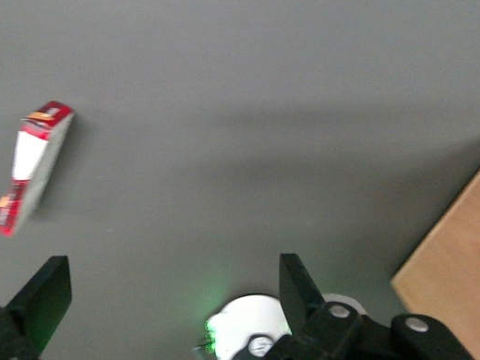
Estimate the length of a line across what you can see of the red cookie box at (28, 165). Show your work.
True span ≈ 22.8 cm
Edges: (1, 233), (55, 102)
Span in the image = √((55 - 1)² + (233 - 102)²) = 142 px
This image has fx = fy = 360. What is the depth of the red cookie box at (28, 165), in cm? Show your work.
Distance = focal length × true span / span in the image = 360 × 22.8 / 142 = 57.8 cm
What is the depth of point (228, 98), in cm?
58.7
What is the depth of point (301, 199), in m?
0.645
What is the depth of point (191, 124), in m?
0.605
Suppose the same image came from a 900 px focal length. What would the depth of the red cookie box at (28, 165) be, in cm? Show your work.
Distance = focal length × true span / span in the image = 900 × 22.8 / 142 = 144.5 cm
